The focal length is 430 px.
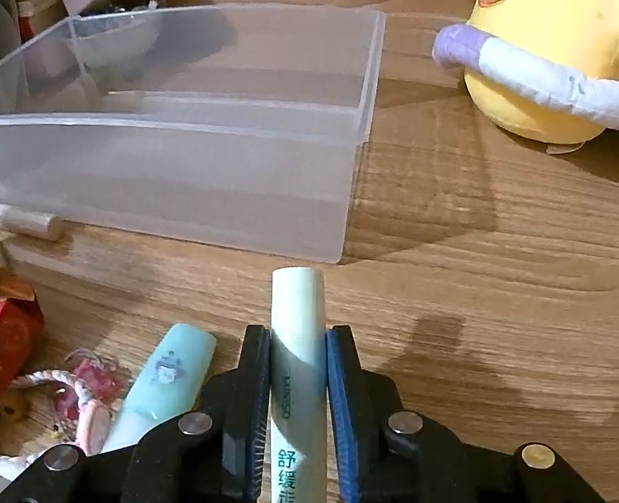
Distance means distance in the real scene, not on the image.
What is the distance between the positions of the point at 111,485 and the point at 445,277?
0.169 metres

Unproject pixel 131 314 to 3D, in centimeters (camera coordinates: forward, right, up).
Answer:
(18.6, -8.1, -2.9)

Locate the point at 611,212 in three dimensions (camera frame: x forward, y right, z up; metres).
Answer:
(0.226, 0.192, 0.022)

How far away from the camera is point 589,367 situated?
0.525 ft

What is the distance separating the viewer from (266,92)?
308 millimetres

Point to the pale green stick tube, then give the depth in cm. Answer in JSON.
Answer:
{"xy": [297, 442], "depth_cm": 10.5}

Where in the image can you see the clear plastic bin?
(153, 133)

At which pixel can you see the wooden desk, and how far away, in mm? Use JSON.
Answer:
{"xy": [546, 273], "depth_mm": 197}

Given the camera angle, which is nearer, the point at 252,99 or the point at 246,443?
the point at 246,443

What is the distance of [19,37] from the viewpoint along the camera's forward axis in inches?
12.17

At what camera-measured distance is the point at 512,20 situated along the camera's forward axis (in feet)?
0.676

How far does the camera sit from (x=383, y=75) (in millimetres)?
345

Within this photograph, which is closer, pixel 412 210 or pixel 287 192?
pixel 287 192

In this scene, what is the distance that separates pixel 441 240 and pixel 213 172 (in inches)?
4.62

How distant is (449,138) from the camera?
27.7 centimetres

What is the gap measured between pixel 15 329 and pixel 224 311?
3.72 inches

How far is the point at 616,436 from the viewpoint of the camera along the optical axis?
5.38 inches

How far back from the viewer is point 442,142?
0.274m

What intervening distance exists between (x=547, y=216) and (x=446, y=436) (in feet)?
0.639

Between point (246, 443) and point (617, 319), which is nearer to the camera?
point (246, 443)
